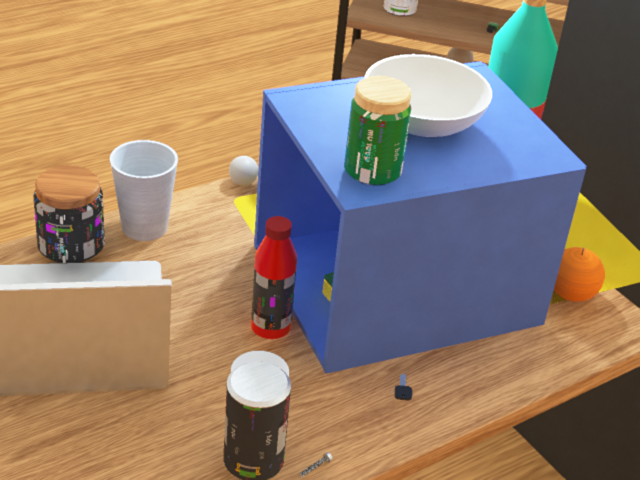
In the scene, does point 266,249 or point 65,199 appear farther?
point 65,199

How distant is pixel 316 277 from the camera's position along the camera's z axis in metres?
1.506

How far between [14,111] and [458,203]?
2.170 meters

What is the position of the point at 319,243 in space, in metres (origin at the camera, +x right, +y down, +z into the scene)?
(-0.001, 0.005, 1.564)

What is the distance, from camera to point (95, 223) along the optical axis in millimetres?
1480

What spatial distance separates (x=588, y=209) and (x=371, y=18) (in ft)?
3.226

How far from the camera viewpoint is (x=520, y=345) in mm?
1449

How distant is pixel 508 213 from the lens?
1.332m

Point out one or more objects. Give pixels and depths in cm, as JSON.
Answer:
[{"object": "ball", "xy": [243, 170], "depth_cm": 164.3}, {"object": "jar", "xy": [378, 130], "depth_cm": 122.4}]

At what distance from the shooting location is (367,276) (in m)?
1.306

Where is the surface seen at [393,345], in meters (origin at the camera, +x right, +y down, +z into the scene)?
(0.089, 0.127, 1.395)

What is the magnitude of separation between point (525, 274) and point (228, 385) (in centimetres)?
42.5

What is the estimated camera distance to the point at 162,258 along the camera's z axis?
152.6 cm

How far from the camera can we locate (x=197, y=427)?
1.295 m

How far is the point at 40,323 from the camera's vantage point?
119.7 centimetres

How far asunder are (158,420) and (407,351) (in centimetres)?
31.6

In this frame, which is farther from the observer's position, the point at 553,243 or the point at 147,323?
the point at 553,243

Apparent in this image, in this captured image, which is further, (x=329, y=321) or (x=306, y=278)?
(x=306, y=278)
